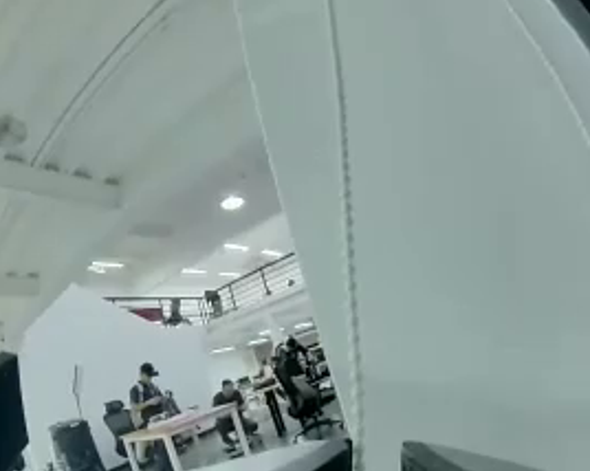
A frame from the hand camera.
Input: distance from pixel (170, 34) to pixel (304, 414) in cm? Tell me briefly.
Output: Straight line: 368 cm.
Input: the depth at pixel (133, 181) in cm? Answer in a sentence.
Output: It's about 226 cm away.
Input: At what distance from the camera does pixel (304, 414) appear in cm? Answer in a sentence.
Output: That's 353 cm.
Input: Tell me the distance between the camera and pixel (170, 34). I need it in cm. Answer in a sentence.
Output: It's about 147 cm away.
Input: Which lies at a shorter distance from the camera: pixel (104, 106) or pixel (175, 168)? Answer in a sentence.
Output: The nearer one is pixel (104, 106).
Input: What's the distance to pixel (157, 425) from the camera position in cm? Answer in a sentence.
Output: The depth is 286 cm.
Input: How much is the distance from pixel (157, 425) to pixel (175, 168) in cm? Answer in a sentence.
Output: They're about 236 cm apart.
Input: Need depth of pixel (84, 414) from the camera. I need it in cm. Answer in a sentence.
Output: That's 357 cm.
